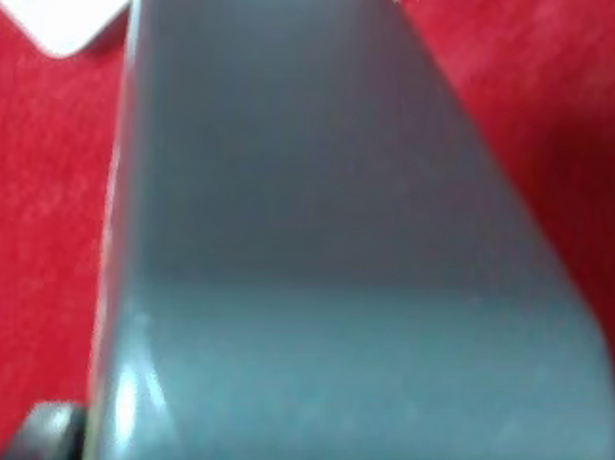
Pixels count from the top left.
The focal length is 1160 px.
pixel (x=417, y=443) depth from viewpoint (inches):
3.1
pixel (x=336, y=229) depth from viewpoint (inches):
3.5
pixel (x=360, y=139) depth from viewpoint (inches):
4.1
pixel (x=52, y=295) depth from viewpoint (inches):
12.9
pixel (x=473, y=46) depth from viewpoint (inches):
11.8
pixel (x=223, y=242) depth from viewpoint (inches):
3.3
